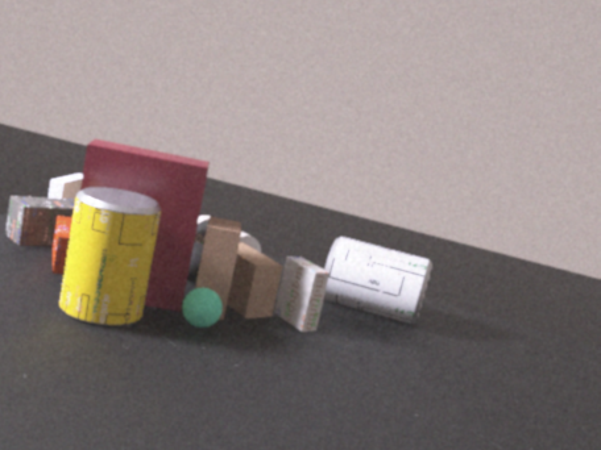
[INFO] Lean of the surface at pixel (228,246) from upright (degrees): 0 deg
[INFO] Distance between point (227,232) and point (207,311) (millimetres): 79 millimetres
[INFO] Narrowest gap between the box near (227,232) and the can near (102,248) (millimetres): 54 millimetres
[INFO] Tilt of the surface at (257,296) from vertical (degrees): 0 deg
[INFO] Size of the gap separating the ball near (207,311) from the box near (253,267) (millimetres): 45 millimetres
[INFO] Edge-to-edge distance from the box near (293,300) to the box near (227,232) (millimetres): 53 millimetres
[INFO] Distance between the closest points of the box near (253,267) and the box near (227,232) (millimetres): 5 millimetres
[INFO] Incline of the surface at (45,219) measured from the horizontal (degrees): 90 deg
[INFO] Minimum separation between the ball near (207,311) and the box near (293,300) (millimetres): 87 millimetres
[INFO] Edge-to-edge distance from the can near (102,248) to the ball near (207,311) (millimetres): 36 millimetres
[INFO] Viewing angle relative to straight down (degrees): 78 deg
